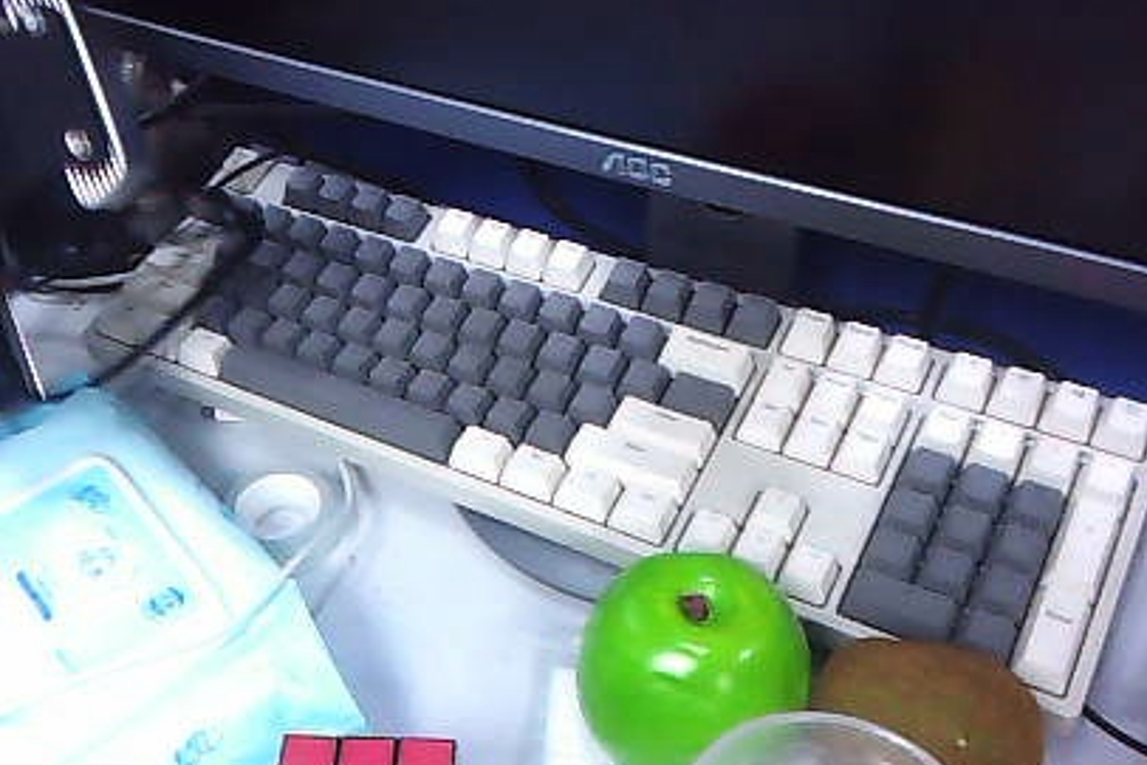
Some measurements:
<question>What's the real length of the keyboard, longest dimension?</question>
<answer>38.5 centimetres</answer>
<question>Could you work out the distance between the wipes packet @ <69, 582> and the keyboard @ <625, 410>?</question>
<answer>22.9 centimetres</answer>
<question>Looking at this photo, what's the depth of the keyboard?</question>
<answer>52.2 centimetres</answer>
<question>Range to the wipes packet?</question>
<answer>48.6 centimetres</answer>
